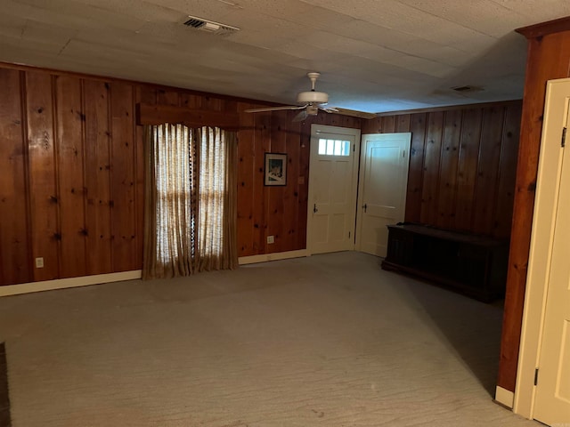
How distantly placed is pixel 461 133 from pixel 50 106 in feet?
16.9

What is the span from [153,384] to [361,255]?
4.66 meters

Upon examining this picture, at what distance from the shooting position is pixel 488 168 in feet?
17.1

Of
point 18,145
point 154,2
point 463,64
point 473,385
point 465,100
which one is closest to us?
point 154,2

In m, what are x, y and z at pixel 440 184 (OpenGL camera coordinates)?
(2.28, 0.42, -5.80)

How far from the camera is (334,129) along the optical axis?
21.7ft

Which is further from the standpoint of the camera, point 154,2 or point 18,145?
point 18,145

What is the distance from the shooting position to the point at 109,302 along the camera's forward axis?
4.11 meters

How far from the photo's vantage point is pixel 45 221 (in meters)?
4.36

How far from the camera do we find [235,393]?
2.58 meters

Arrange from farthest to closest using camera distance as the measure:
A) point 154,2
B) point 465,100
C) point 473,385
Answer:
point 465,100
point 473,385
point 154,2

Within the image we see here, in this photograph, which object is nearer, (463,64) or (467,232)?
(463,64)

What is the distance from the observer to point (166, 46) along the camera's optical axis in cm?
315

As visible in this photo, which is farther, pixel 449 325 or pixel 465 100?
pixel 465 100

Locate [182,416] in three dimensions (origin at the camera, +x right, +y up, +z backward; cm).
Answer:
(-60, -120, -233)

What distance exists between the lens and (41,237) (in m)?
4.36

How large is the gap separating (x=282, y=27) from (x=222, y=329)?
2525mm

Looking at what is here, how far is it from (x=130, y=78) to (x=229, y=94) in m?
1.28

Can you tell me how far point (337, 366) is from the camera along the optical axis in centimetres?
297

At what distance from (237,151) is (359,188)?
8.21ft

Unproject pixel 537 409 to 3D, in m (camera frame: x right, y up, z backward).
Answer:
(1.53, -1.19, -2.39)

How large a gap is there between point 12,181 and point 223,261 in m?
2.63

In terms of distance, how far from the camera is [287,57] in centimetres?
331
